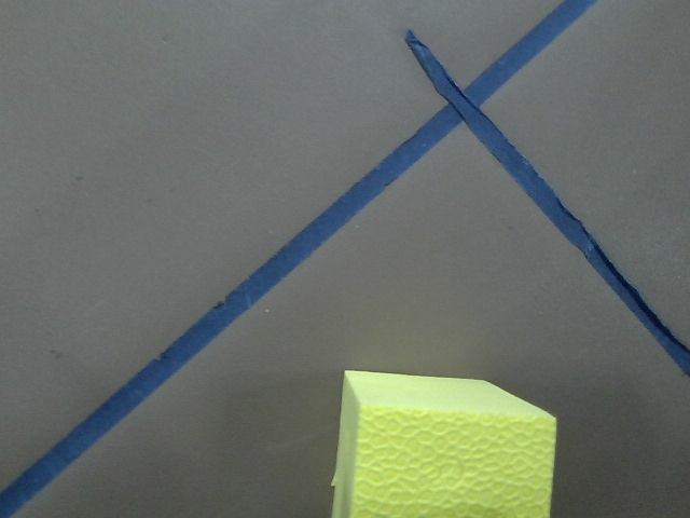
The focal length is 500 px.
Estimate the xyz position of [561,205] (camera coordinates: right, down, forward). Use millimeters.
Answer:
(94, -24, 218)

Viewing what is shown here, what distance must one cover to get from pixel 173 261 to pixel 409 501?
0.13 metres

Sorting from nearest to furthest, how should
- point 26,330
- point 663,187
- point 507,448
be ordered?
point 507,448
point 26,330
point 663,187

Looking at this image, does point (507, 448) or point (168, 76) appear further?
point (168, 76)

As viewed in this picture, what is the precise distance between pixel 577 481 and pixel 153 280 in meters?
0.20

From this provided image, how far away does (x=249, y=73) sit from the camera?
0.696 feet

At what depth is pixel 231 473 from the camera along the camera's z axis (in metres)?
0.20

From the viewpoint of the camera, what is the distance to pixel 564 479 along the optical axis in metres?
0.21

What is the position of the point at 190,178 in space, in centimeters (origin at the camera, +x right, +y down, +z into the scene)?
(-6.4, -3.5, 20.8)

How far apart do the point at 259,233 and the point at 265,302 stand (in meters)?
0.03

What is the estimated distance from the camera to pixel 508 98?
0.719 feet

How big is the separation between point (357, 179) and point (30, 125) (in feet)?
0.45

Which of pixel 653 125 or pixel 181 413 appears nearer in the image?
pixel 181 413

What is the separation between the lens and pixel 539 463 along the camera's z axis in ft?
0.50

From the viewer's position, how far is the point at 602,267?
0.713 feet

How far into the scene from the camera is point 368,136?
0.21m

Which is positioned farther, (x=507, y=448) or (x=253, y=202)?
(x=253, y=202)

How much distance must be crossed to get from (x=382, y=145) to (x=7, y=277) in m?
0.16

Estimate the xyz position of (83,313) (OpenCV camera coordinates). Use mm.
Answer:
(-106, 21, 202)

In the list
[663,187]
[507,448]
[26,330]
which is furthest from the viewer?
[663,187]

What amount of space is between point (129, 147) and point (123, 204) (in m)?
0.02

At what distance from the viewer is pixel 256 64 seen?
0.21m

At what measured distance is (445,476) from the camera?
15.0 centimetres
